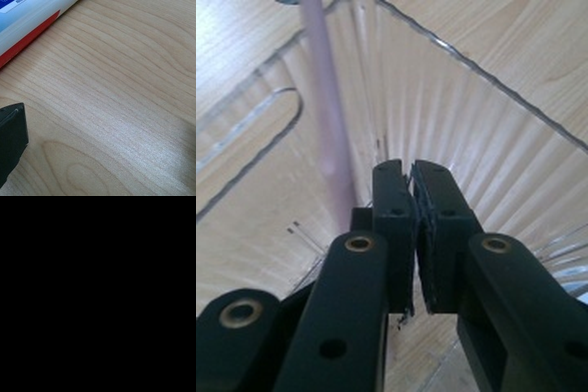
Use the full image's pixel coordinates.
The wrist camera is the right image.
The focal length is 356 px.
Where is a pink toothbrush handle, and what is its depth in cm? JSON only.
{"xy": [329, 107], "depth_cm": 21.3}
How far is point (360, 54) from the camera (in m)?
0.226
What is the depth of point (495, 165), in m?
0.195
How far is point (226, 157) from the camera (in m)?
0.204
